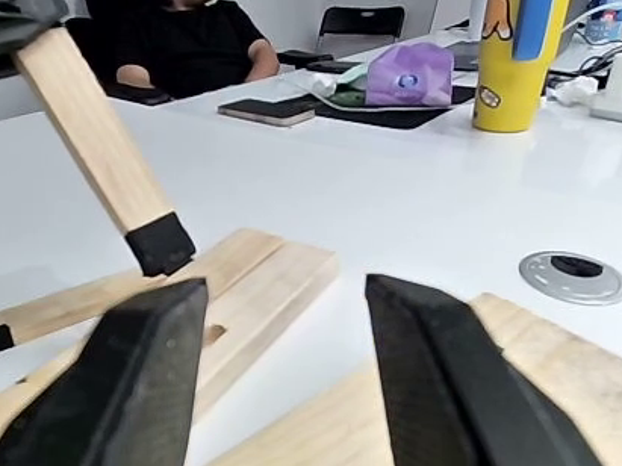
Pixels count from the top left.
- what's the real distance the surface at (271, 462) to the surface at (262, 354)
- about 3.3in
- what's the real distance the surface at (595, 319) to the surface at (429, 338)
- about 9.3in
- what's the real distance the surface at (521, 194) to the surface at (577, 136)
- about 8.0in
